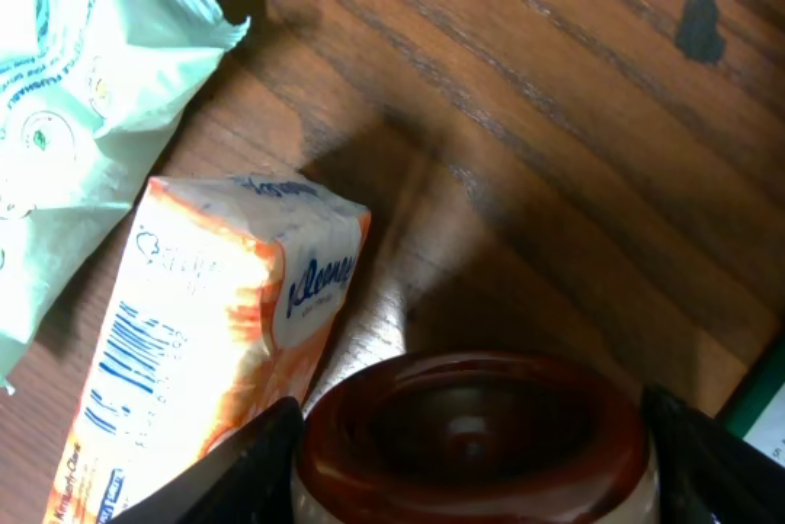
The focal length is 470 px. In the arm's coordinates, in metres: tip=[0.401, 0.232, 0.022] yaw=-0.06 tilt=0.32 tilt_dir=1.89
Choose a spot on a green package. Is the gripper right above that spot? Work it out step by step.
Green package: at (95, 95)
Going straight down, the gripper lands at: (460, 426)
Error right in the image ≈ -0.078 m
Error up in the image ≈ 0.068 m
Image right, in the arm's axes = (cos(yaw), sin(yaw)) = (cos(-0.06), sin(-0.06)) = (0.998, -0.060)
Image up, in the arm's axes = (-sin(yaw), cos(yaw)) = (0.060, 0.998)
Move = error right * image right + error up * image up = -0.078 * (0.998, -0.060) + 0.068 * (0.060, 0.998) = (-0.074, 0.073) m
Target = tip + move = (0.401, 0.232) + (-0.074, 0.073) = (0.327, 0.305) m
Length of the move = sqrt((-0.074)^2 + 0.073^2) = 0.104 m
Lined up (within 0.02 m)? 0.104 >= 0.02, so no
